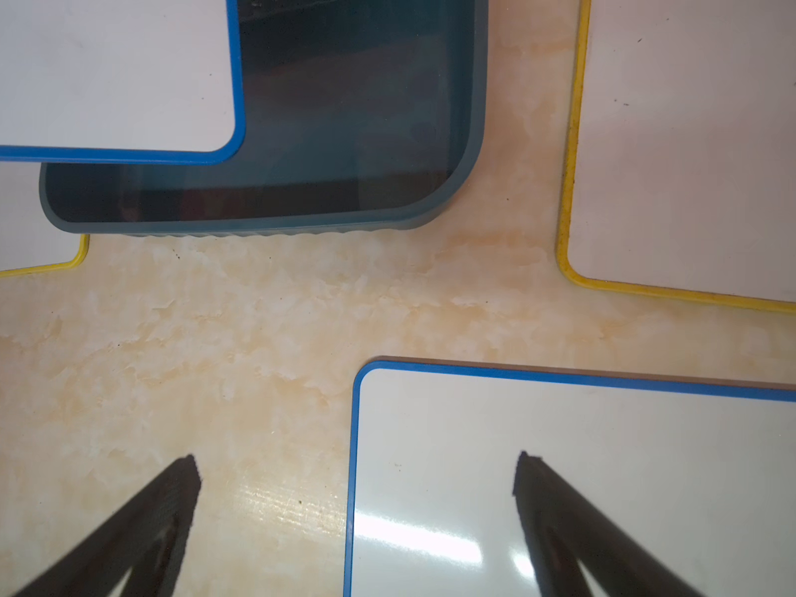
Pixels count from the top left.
1. how far left or right do the fingers have to go to be in line with the thin blue strip at column 455, row 369
Use inches. Count right as positive.
2.9
2. Please state the horizontal and vertical adjustment that aligns the gripper's axis with the blue-rimmed whiteboard at column 4, row 79. Use inches. Count right and down as positive.
(-6.1, -4.0)
3. Along the approach direction, how far is the thin blue strip at column 455, row 369 past the fingertips (inches)?
5.1
4. How far is the blue-rimmed whiteboard at column 4, row 79 beyond where the jaws currently end, along the gripper axis (inches)?
4.2
